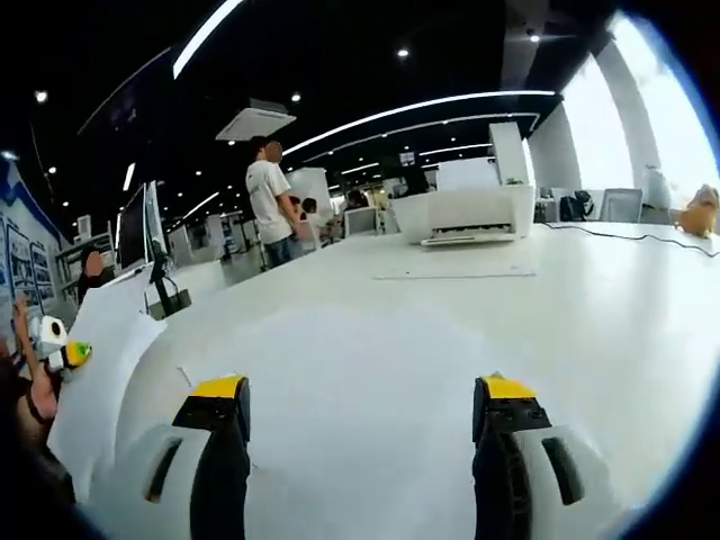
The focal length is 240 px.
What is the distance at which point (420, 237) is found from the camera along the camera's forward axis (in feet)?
2.292

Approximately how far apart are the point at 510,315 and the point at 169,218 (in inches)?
257.64

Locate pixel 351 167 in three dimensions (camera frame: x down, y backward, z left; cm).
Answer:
(-267.7, -555.7, 22.7)

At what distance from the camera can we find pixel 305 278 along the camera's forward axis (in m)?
0.552

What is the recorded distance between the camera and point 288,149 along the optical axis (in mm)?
4339

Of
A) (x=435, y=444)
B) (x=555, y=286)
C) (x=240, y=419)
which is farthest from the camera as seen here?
(x=555, y=286)

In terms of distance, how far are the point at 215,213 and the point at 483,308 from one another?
5.761m

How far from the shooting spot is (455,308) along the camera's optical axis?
0.265 m

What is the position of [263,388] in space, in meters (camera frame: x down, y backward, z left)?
(0.102, -0.180, 0.086)

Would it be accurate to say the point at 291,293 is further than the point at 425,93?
No

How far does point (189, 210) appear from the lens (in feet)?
14.625

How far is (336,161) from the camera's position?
218.90 inches

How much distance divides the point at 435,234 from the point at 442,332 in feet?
1.699

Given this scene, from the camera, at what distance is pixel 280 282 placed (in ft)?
1.851

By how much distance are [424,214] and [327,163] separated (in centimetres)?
573.9

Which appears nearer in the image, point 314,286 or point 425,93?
point 314,286

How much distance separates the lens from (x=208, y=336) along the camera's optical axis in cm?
30.3

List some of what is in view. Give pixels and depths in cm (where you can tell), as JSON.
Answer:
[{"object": "white printer", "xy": [467, 212], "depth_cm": 60.6}, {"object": "table", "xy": [450, 326], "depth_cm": 22.9}, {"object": "person", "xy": [270, 203], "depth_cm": 162.1}, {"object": "monitor", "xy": [141, 231]}, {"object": "cable", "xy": [632, 237]}, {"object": "single flat sheet", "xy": [450, 272], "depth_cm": 39.2}]
